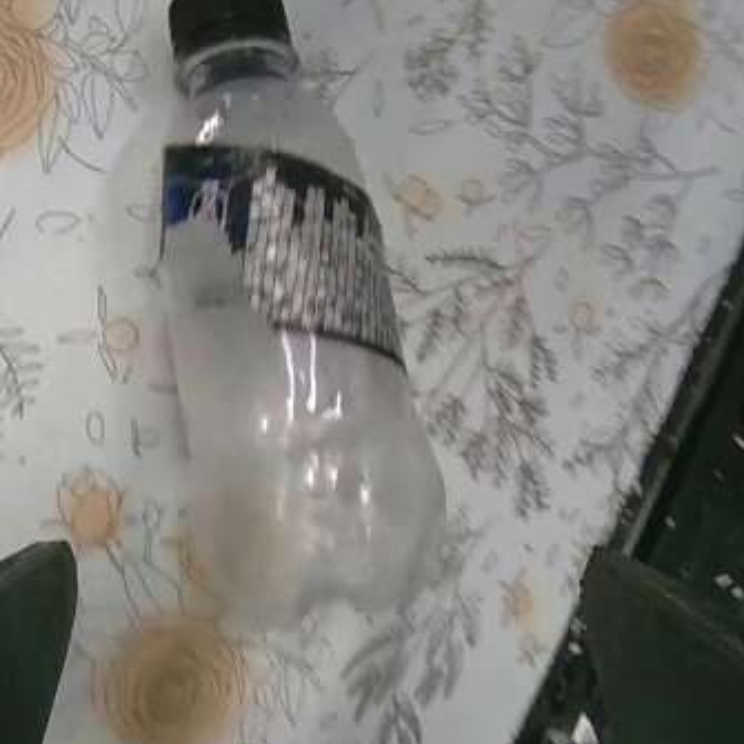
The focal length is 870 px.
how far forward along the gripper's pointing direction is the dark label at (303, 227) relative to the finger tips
roughly 8 centimeters
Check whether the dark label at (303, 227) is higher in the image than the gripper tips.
yes
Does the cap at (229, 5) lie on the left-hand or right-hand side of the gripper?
left
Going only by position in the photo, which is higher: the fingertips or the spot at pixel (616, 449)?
the spot at pixel (616, 449)
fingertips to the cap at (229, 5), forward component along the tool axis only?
roughly 14 centimeters
